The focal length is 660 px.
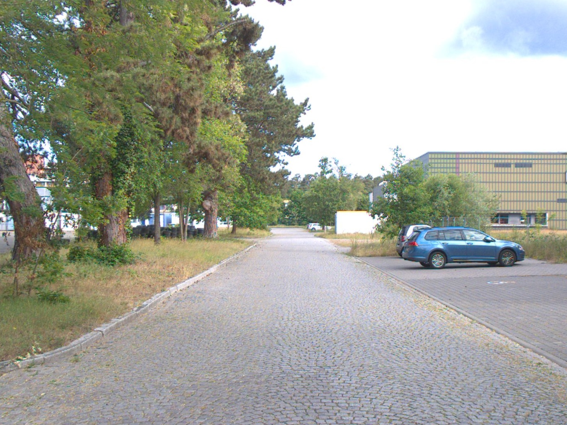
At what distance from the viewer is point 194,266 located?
22071 mm

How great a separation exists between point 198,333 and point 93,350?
150cm

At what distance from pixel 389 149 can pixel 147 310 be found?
26.0m

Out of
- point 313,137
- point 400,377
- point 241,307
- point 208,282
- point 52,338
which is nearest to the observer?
point 400,377

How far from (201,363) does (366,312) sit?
16.7 feet

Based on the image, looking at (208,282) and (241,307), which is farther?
(208,282)

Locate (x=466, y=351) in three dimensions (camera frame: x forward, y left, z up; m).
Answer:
(8.47, -2.34, -1.70)

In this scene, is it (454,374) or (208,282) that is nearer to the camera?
(454,374)

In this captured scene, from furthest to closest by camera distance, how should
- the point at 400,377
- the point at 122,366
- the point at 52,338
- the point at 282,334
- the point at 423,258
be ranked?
the point at 423,258
the point at 282,334
the point at 52,338
the point at 122,366
the point at 400,377

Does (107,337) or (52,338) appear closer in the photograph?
(52,338)

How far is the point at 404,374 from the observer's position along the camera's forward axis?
6888mm

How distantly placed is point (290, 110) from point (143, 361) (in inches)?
1510

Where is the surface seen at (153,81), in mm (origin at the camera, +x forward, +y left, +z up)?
(14884, 2890, 2776)

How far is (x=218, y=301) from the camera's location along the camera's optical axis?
1392cm

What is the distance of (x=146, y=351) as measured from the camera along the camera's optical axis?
8396 millimetres

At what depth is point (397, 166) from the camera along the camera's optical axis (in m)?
35.8

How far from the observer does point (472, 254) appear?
24568 mm

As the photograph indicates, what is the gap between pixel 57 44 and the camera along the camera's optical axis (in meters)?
8.03

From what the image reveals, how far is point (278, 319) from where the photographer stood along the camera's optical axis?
36.0 ft

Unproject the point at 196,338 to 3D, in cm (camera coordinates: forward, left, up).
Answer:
(933, 122, -169)

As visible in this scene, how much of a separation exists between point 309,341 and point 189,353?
165 centimetres

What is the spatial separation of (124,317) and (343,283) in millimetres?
7970

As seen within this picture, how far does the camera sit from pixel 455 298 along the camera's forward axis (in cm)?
1506
